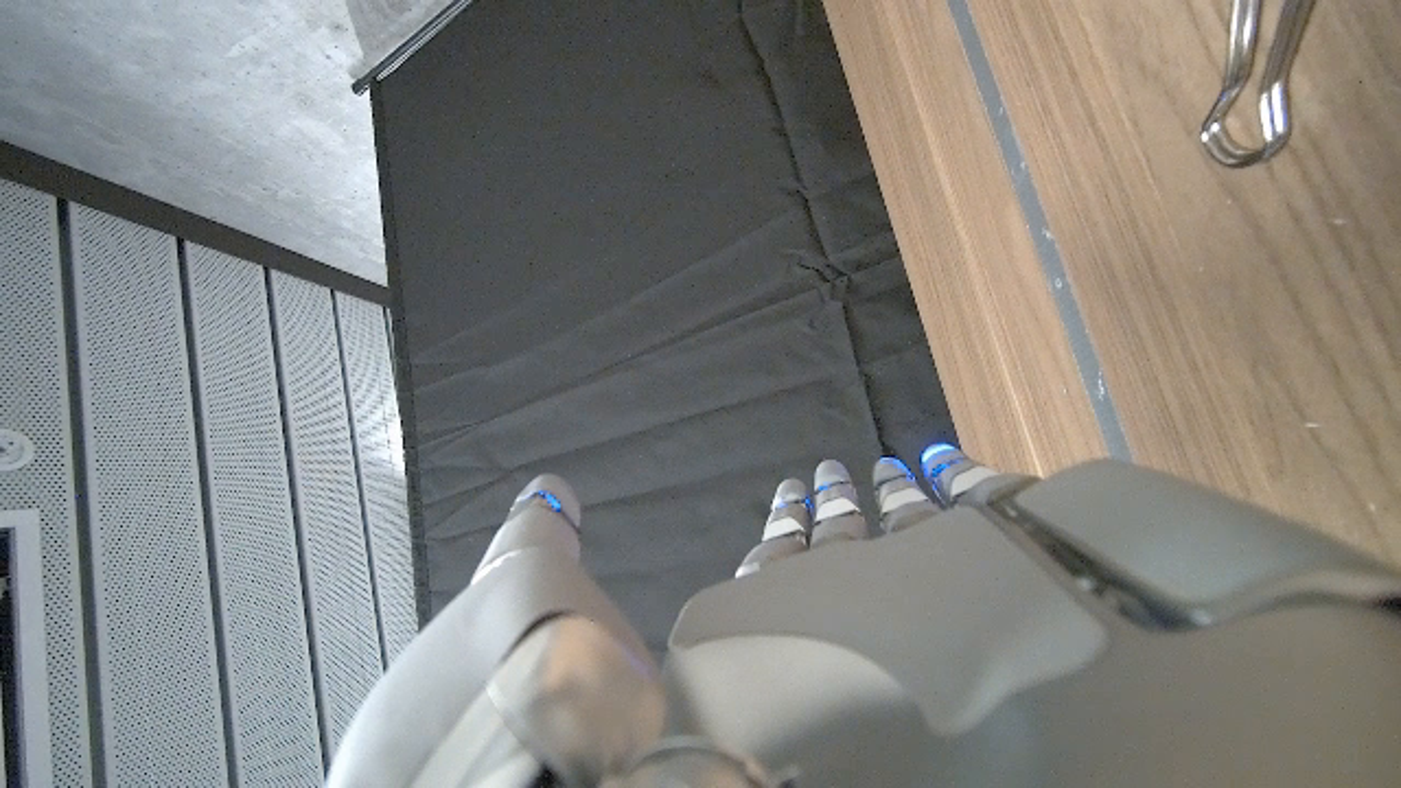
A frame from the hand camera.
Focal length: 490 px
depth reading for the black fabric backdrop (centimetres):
73.4
